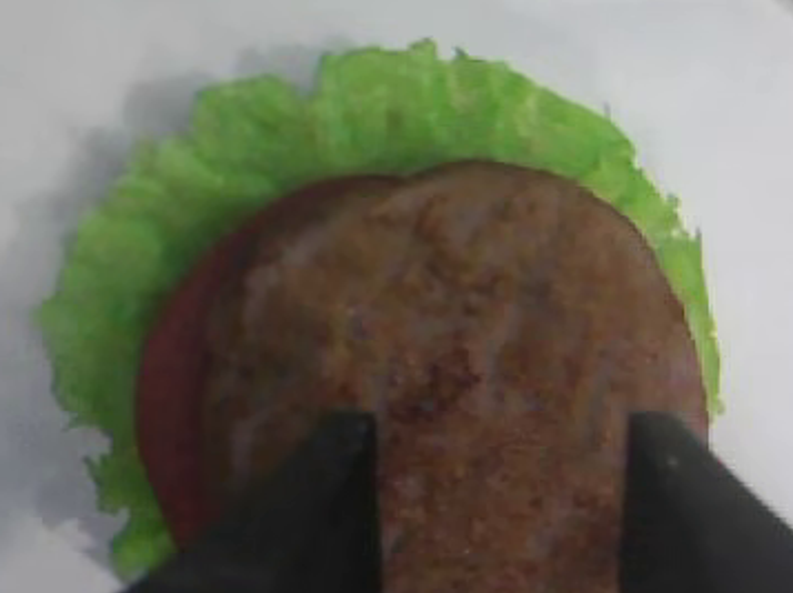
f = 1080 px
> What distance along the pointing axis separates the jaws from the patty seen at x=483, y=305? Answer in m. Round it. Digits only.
0.04
